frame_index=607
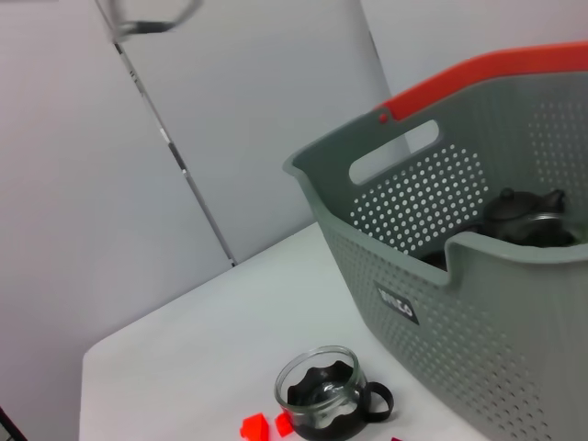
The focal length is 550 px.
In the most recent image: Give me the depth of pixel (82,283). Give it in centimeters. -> Roughly 77.2 cm
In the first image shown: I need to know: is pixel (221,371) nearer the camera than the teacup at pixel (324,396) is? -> No
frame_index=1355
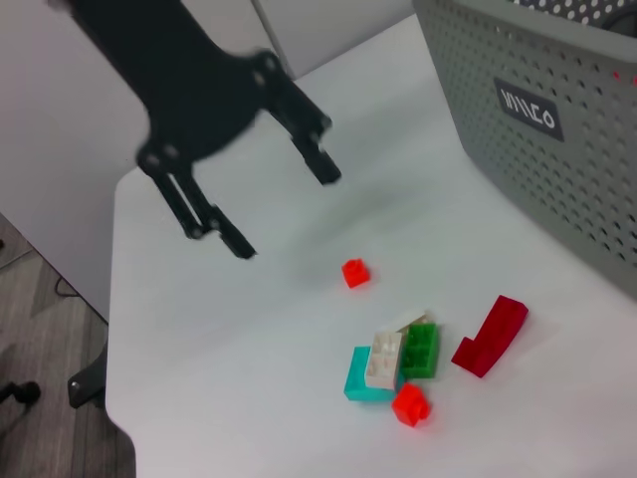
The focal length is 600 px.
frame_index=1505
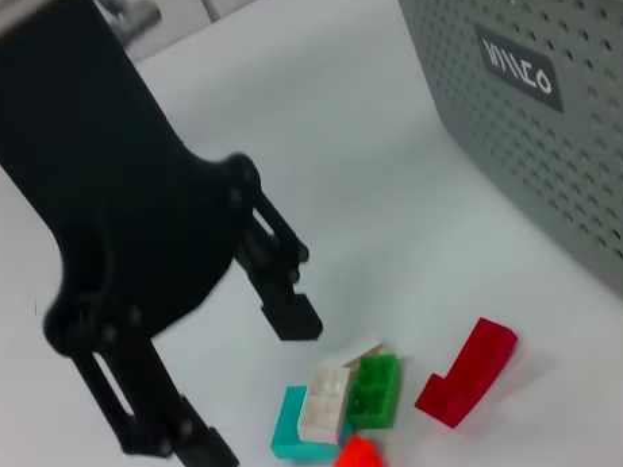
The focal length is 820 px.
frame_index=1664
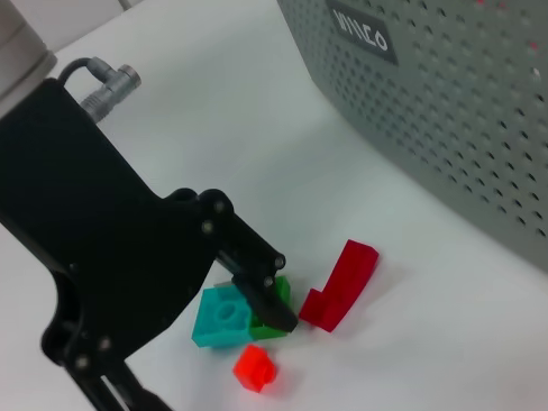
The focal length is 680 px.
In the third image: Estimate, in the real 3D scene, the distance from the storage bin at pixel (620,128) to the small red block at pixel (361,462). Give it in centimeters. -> Roughly 15.2 cm
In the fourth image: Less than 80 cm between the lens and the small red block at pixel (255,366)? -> Yes
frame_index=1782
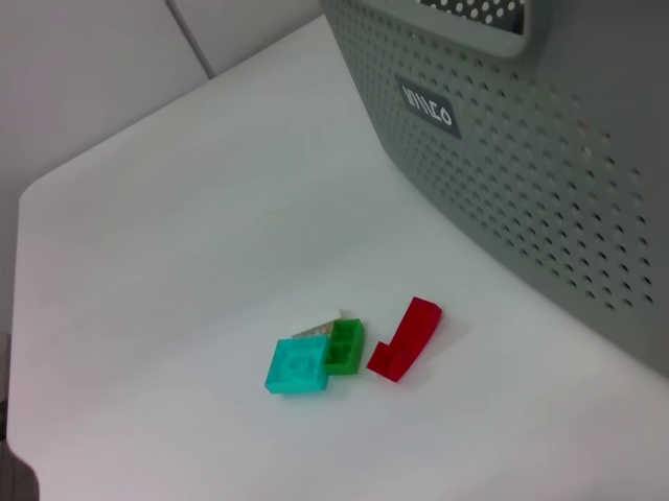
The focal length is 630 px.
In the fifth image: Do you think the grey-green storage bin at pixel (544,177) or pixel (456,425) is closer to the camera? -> The grey-green storage bin at pixel (544,177)
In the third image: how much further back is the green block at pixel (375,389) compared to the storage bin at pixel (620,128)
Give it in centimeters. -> Roughly 7.8 cm
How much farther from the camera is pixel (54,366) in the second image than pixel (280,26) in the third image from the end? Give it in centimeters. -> 127.9 cm
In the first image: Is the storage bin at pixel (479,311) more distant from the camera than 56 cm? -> No
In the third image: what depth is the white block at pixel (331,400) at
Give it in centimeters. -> Roughly 33.0 cm
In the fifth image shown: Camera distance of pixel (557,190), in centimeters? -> Roughly 24.3 cm
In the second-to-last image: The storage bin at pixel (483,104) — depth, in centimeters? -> Roughly 24.7 cm
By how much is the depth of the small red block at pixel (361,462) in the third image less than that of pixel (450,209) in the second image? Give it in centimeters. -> 11.8 cm
